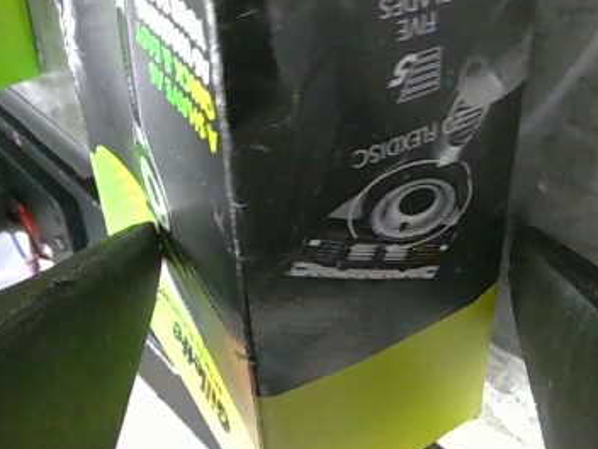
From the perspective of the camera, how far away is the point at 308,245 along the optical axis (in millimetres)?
105

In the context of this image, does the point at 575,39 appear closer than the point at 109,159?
Yes

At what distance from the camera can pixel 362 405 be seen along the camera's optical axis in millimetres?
134

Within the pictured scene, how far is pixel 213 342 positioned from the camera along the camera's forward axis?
0.432 feet

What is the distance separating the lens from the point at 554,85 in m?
0.123

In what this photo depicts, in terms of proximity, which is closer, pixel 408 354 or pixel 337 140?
pixel 337 140

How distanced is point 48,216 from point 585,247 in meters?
0.332

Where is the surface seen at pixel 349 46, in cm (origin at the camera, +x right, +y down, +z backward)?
(0.7, -2.4, -8.8)

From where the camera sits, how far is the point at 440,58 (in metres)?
0.097

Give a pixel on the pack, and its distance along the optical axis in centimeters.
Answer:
(345, 89), 9.2 centimeters

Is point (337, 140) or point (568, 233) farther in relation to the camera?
point (568, 233)

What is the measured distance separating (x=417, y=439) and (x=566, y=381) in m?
0.051

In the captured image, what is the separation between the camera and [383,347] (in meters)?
0.127

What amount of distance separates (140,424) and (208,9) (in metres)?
0.437

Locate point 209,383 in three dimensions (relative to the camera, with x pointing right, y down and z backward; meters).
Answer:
(-0.018, 0.033, -0.145)

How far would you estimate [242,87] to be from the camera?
86 millimetres

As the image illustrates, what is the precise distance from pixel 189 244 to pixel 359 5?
56 mm

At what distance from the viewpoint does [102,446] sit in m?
0.122
